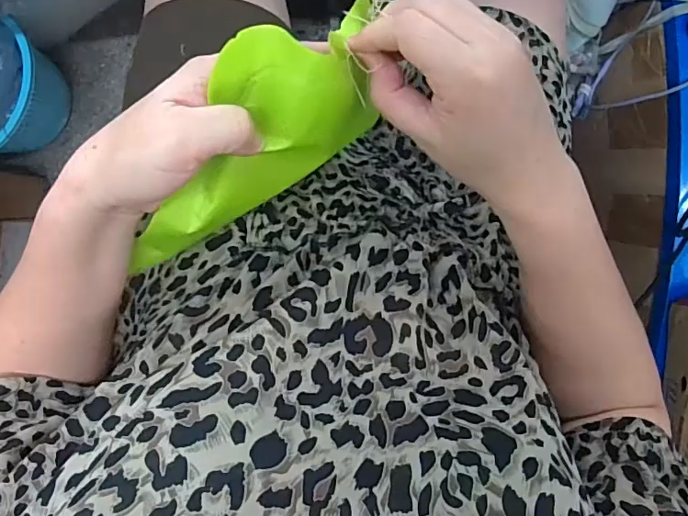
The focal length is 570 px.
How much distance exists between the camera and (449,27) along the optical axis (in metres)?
0.23

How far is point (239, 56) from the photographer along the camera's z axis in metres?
0.23

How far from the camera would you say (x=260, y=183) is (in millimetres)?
280

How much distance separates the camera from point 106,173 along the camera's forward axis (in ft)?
0.76

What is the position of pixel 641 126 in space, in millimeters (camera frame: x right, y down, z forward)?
(358, -142, 583)

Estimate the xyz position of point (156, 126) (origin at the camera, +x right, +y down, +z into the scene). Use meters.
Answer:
(-0.075, -0.054, 0.216)

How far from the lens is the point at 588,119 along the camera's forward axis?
690mm

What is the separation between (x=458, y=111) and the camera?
23.4 centimetres

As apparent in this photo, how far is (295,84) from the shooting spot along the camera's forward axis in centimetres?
23.4

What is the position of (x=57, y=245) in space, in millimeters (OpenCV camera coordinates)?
(-142, -6, 256)

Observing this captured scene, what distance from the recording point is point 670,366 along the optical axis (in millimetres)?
508

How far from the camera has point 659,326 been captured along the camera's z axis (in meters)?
0.53
